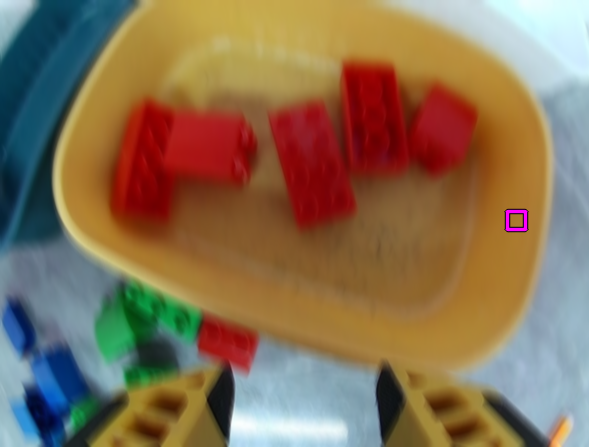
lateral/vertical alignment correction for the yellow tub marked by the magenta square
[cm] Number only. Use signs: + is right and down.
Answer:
10.8, -2.7
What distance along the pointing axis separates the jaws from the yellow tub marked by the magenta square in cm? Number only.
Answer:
6.1
